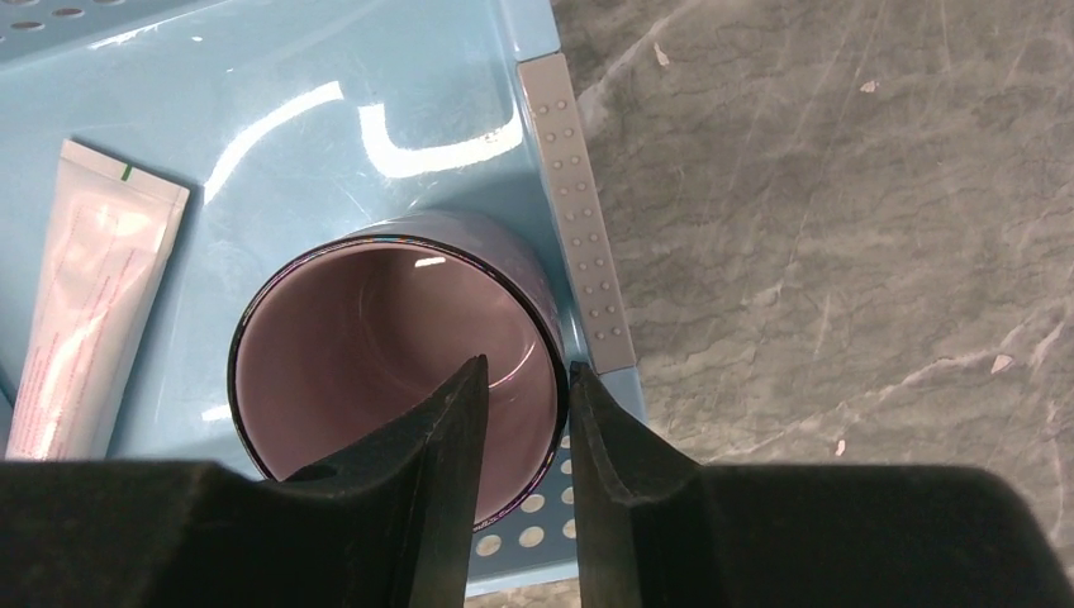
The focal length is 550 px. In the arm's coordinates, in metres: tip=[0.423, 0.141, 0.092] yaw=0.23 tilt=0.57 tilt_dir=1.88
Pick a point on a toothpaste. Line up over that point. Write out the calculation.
Toothpaste: at (117, 208)
Going straight down, the gripper lands at: (543, 293)
Gap right in the image ≈ -0.163 m
Gap up in the image ≈ 0.035 m
Image right, in the arm's axes = (cos(yaw), sin(yaw)) = (cos(0.23), sin(0.23)) = (0.974, 0.228)
Image up, in the arm's axes = (-sin(yaw), cos(yaw)) = (-0.228, 0.974)
Move = gap right · image right + gap up · image up = -0.163 · (0.974, 0.228) + 0.035 · (-0.228, 0.974) = (-0.167, -0.003) m
New position = tip + move = (0.423, 0.141) + (-0.167, -0.003) = (0.256, 0.138) m
Distance to move = √((-0.167)² + (-0.003)²) = 0.167 m
Lined up already (within 0.02 m)? 0.167 ≥ 0.02, so no
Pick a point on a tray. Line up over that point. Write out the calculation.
Tray: at (337, 113)
Going straight down, the gripper lands at: (543, 293)
Gap right in the image ≈ -0.077 m
Gap up in the image ≈ 0.069 m
Image right, in the arm's axes = (cos(yaw), sin(yaw)) = (cos(0.23), sin(0.23)) = (0.974, 0.228)
Image up, in the arm's axes = (-sin(yaw), cos(yaw)) = (-0.228, 0.974)
Move = gap right · image right + gap up · image up = -0.077 · (0.974, 0.228) + 0.069 · (-0.228, 0.974) = (-0.091, 0.050) m
New position = tip + move = (0.423, 0.141) + (-0.091, 0.050) = (0.332, 0.191) m
Distance to move = √((-0.091)² + 0.050²) = 0.104 m
Lined up already (within 0.02 m)? 0.104 ≥ 0.02, so no
